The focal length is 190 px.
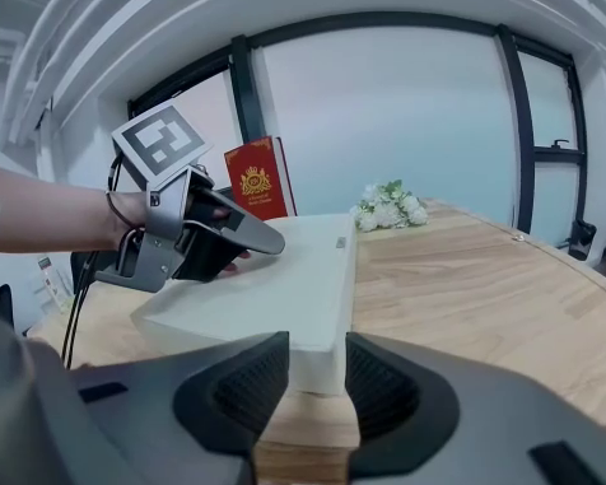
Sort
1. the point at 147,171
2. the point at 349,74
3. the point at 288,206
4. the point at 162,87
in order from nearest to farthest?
1. the point at 147,171
2. the point at 288,206
3. the point at 349,74
4. the point at 162,87

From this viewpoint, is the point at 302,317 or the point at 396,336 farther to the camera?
the point at 396,336

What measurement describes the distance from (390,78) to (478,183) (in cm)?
80.6

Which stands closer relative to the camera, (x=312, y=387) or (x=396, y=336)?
(x=312, y=387)

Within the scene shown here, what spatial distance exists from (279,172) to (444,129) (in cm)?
102.5

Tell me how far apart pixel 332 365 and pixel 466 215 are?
0.50 meters

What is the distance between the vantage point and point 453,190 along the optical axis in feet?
3.02

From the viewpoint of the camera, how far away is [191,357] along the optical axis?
0.07 metres

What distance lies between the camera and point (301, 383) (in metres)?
0.12

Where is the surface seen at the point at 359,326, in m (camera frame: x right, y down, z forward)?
(0.057, 0.086, 0.181)

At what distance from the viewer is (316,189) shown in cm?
106.2

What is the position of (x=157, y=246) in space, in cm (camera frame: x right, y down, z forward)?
(-12.1, 0.4, 14.0)

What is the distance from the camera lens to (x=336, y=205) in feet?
3.52

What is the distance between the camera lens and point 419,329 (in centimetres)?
15.5

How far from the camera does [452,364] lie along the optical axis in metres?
0.06

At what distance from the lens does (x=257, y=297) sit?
0.15 metres

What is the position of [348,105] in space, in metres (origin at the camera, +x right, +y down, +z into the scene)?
(0.232, -0.734, 0.874)

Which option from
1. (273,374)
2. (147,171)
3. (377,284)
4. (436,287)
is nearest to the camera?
(273,374)

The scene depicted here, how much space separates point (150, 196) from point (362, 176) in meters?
1.03

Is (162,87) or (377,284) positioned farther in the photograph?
(162,87)

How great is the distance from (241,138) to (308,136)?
1.295 ft

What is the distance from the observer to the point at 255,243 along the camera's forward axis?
0.19 m

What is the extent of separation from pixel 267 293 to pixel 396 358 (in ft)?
0.36
